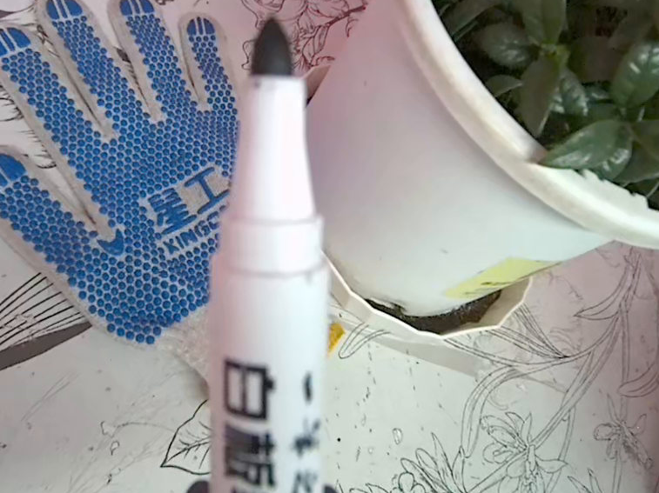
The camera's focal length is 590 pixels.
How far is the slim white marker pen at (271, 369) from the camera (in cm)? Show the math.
Physical size: about 1.2 cm
Edges: (209, 369), (322, 369)
Size in the image = 322 - 209 = 113 px
Depth = focal length * physical size / size in the image = 590 * 1.2 / 113 = 6.3 cm
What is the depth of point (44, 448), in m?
0.22
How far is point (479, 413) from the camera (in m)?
0.30
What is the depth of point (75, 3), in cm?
31.4
